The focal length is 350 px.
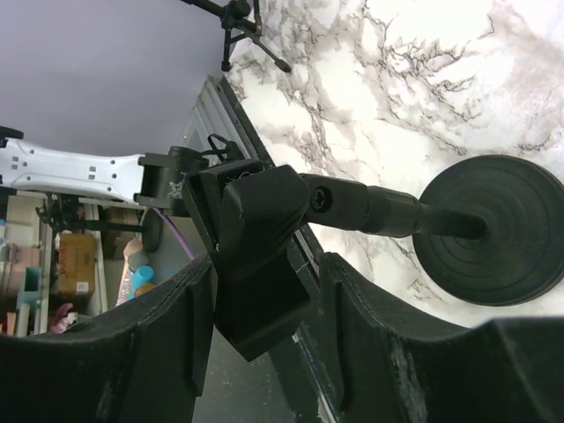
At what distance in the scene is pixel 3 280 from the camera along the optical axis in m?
2.10

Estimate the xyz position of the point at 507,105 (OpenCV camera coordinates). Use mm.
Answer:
(164, -80, 253)

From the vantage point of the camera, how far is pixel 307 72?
1.438ft

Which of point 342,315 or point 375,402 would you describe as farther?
point 342,315

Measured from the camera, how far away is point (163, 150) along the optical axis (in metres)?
0.77

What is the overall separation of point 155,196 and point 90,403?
39.9cm

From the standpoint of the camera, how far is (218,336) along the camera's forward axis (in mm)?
546

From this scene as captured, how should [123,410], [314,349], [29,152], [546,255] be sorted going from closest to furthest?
[123,410] < [546,255] < [314,349] < [29,152]

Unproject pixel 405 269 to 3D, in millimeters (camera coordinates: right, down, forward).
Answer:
(107, 49, 305)

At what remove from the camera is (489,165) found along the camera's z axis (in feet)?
0.81

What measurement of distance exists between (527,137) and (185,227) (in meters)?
0.56

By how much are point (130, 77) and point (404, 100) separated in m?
0.51

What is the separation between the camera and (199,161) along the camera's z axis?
1.451ft

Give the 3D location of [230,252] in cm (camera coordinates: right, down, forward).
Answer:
(-1.9, 1.4, 12.2)

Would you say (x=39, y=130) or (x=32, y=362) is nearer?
(x=32, y=362)

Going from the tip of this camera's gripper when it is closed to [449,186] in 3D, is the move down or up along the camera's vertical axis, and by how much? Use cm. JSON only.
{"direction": "up", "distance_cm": 4.1}

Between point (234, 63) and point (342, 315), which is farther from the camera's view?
point (234, 63)

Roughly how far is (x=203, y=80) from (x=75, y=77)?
0.22m

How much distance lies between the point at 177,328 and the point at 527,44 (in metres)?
0.30

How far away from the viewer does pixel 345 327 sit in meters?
0.09

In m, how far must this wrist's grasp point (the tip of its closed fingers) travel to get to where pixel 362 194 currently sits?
0.05

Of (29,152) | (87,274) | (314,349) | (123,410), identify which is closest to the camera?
(123,410)

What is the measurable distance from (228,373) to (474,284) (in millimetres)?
389

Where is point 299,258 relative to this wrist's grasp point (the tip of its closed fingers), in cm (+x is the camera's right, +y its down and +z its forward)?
(2.4, 3.5, 27.0)

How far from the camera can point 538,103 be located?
0.778ft

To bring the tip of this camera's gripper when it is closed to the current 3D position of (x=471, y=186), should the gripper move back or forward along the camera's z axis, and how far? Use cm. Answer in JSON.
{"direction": "forward", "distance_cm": 10.4}

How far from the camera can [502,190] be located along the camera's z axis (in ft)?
0.78
